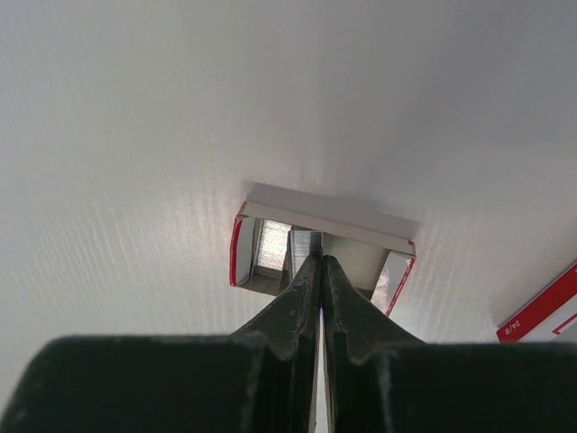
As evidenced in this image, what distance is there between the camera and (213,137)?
0.138 meters

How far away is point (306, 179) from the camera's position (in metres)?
0.140

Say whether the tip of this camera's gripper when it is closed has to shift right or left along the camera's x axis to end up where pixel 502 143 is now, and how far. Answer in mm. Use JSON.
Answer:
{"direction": "right", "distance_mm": 56}

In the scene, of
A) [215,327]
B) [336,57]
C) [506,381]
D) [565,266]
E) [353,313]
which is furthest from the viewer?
[215,327]

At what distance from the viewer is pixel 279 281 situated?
164 mm

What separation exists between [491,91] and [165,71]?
0.103m

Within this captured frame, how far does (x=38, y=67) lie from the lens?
0.139 metres

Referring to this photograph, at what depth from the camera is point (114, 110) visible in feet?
0.464

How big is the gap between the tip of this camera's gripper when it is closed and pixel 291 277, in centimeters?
1.8

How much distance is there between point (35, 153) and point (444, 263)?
16.6cm

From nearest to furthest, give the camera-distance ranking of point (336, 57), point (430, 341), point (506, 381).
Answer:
point (506, 381) < point (336, 57) < point (430, 341)

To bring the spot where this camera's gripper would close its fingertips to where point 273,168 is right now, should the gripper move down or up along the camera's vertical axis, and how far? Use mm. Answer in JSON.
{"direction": "up", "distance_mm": 35}

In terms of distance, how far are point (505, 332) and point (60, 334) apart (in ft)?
0.752

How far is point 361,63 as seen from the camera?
0.115 metres

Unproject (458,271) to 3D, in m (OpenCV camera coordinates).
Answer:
(0.068, 0.022, 0.149)

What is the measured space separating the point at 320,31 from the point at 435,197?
67mm

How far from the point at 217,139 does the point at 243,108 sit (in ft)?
0.051

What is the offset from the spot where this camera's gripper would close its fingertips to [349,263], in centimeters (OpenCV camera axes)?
(1.2, 0.1, 0.3)

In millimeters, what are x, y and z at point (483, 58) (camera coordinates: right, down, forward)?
(56, -46, 107)

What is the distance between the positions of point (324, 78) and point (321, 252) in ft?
0.211

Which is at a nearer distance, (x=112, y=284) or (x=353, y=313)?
(x=353, y=313)

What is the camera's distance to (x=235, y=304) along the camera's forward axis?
18.4cm

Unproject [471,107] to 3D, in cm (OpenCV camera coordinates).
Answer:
(5.7, -3.4, 11.5)

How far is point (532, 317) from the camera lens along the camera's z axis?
0.475 feet

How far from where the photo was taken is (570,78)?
0.343ft

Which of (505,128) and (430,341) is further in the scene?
(430,341)

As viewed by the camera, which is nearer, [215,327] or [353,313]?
[353,313]
